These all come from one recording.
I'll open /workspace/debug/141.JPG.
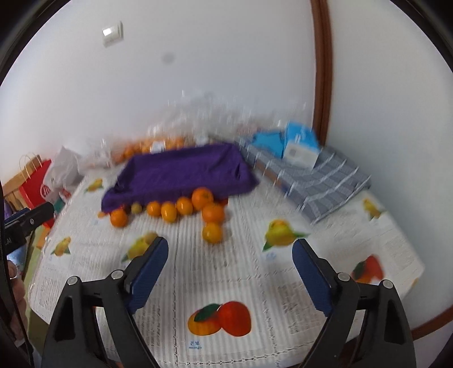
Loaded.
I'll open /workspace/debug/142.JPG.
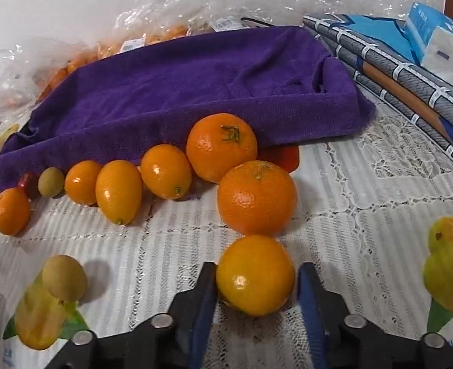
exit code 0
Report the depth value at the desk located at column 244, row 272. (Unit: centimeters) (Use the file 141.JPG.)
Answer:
It's about 23.7 centimetres away.
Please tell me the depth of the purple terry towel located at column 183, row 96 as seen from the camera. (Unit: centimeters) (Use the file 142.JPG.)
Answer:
Approximately 25.8 centimetres.
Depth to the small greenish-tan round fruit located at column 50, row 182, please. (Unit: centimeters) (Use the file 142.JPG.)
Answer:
Estimated at 18.7 centimetres.
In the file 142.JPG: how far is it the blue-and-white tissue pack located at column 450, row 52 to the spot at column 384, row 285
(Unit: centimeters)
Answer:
Estimated: 25.2 centimetres.
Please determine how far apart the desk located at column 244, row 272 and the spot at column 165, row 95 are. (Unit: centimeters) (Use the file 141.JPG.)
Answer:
Roughly 62.2 centimetres.
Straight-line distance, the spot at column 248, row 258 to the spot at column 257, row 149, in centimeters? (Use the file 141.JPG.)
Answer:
Approximately 28.5 centimetres.
